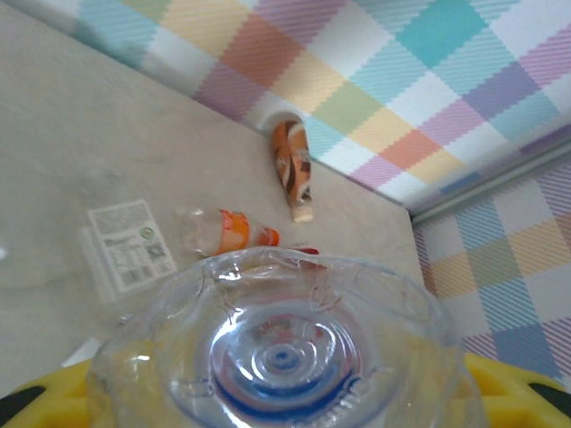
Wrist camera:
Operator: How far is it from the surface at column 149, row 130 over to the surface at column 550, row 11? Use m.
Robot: Estimated: 0.550 metres.
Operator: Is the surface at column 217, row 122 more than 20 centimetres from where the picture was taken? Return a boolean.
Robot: true
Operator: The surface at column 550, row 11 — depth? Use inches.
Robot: It's about 18.3 inches away.
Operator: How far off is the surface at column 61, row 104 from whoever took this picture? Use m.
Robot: It's 0.413 metres away.
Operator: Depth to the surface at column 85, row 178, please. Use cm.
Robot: Roughly 39.4 centimetres from the viewpoint.
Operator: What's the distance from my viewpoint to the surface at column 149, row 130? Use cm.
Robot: 47.7 centimetres or so.
